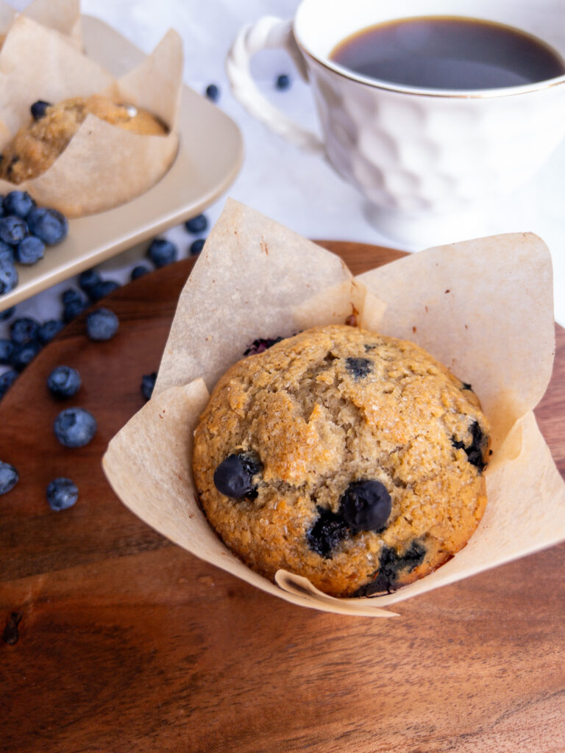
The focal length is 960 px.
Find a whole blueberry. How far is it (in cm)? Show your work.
Pixel: (365, 505)
Edge pixels: (340, 503), (391, 507)
Span in pixels = sqrt((391 - 340)**2 + (507 - 503)**2) = 51 px
True span ~ 1.2 cm
Distance = focal length * true span / span in pixels = 960 * 1.2 / 51 = 22.6 cm
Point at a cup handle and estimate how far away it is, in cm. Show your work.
Pixel: (249, 88)
Edge pixels: (250, 23), (306, 150)
Span in pixels = sqrt((306 - 250)**2 + (150 - 23)**2) = 139 px
True span ~ 4.7 cm
Distance = focal length * true span / span in pixels = 960 * 4.7 / 139 = 32.5 cm
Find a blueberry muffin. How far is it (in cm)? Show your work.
Pixel: (343, 461)
Edge pixels: (196, 445), (482, 476)
Span in pixels = sqrt((482 - 196)**2 + (476 - 445)**2) = 288 px
True span ~ 7.3 cm
Distance = focal length * true span / span in pixels = 960 * 7.3 / 288 = 24.3 cm
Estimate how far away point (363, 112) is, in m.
0.295
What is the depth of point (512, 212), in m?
0.386
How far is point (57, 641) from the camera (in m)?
0.250
